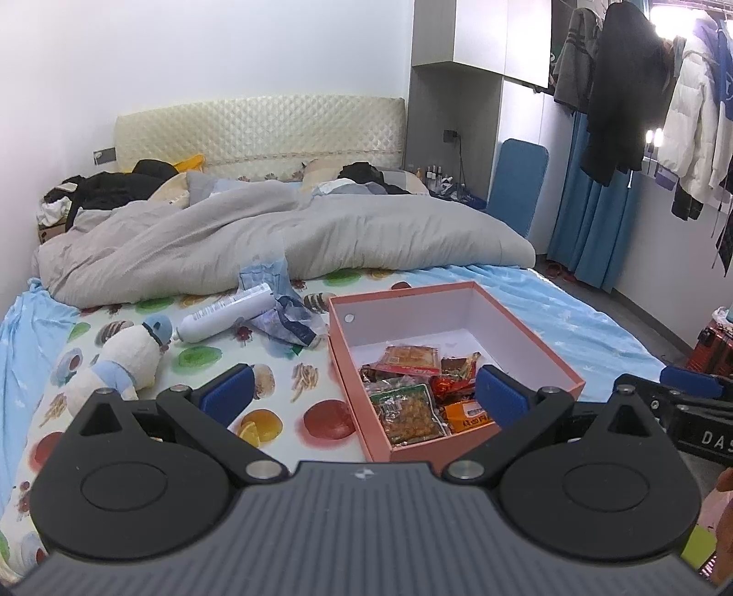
Input: What's the depth of the salmon-pink cardboard box at column 527, row 339 in this frame?
Output: 52.8cm
Input: Looking from the camera, how much further away is the spot at column 285, row 202 than the spot at column 187, row 310?
Output: 33.7cm
Input: distance camera the crumpled grey duvet at column 275, row 239
Output: 84.2cm
Input: Work out which of the spot at column 560, row 126 and the wide bed at column 550, row 312 is closer to the camera.
Output: The wide bed at column 550, row 312
Input: Judging by depth only, is the spot at column 339, row 374 nearer to the viewer than the spot at column 172, row 400? True or false?
Output: False
Input: Estimate depth: the spot at column 190, row 214.
Output: 83.4cm
Input: Judging from the image, how far is the crumpled grey duvet at column 275, row 239 from the wide bed at column 550, row 312?
Output: 72.6cm
